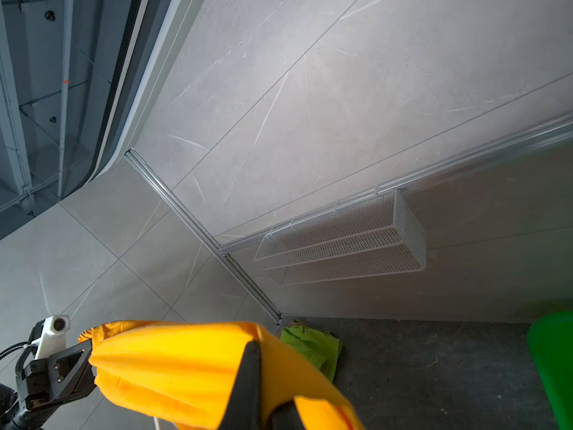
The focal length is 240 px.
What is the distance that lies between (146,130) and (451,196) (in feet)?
2.770

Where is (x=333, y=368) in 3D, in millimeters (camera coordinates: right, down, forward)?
(143, 448, 771)

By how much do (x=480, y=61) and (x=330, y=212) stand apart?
363mm

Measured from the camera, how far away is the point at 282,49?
45.0 cm

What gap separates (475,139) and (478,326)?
455 mm

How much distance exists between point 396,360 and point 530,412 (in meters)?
0.251

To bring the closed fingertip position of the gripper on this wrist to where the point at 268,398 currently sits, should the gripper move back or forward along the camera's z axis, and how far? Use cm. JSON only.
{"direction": "back", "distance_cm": 2.8}

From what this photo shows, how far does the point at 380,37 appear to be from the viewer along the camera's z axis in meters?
0.393

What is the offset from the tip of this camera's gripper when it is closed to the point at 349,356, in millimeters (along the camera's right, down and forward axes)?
(204, 369, 691)

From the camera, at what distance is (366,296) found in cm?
83.5

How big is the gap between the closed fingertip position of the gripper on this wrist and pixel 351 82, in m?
0.461

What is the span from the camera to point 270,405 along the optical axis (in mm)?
63

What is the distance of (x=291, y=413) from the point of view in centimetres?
6.1

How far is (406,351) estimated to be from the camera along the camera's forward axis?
699 mm

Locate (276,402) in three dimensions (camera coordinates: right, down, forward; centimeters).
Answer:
(-0.3, 4.6, 6.3)

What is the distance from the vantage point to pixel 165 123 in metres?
0.683

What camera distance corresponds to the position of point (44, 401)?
333 mm

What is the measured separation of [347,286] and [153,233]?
0.717m

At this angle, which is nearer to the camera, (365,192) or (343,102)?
(343,102)

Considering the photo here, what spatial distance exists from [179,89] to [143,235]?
19.63 inches

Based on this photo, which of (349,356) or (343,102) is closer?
(343,102)

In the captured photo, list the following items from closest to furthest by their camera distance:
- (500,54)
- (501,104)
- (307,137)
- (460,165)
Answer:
1. (500,54)
2. (501,104)
3. (460,165)
4. (307,137)

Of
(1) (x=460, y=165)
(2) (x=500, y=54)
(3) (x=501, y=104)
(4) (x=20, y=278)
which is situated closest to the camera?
(2) (x=500, y=54)

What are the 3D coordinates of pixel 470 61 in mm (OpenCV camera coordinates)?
(262, -206, 376)

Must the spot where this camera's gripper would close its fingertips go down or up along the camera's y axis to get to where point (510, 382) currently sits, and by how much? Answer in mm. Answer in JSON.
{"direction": "down", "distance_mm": 269}

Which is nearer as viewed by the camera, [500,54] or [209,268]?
[500,54]

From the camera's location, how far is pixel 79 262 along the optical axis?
0.677 meters
